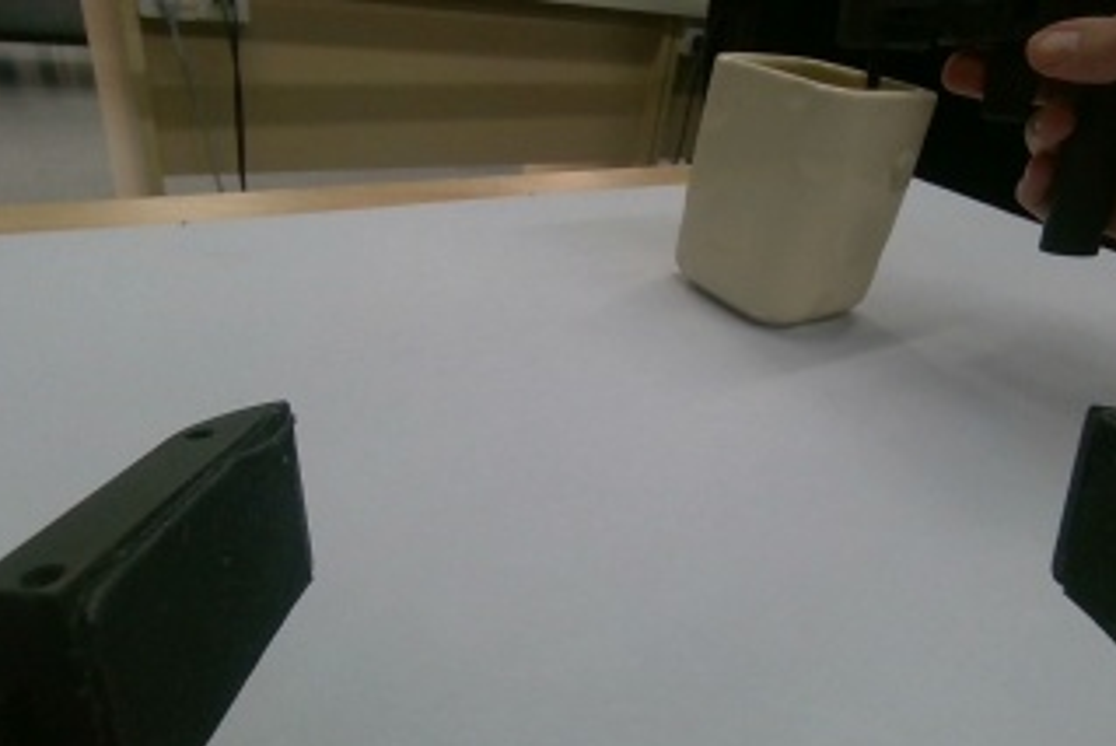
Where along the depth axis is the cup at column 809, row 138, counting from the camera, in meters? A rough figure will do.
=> around 0.31 meters
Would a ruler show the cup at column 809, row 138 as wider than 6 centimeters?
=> yes
